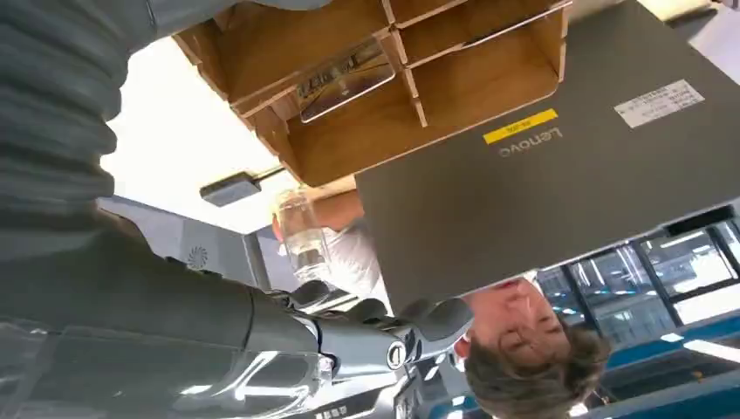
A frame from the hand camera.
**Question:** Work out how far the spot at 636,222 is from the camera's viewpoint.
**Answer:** 12 inches.

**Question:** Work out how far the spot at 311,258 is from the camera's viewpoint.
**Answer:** 24 inches.

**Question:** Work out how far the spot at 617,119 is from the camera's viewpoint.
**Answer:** 14 inches.

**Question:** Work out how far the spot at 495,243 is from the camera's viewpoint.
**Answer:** 13 inches.

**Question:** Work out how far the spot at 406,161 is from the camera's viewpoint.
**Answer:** 16 inches.

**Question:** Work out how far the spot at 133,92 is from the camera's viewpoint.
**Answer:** 13 inches.

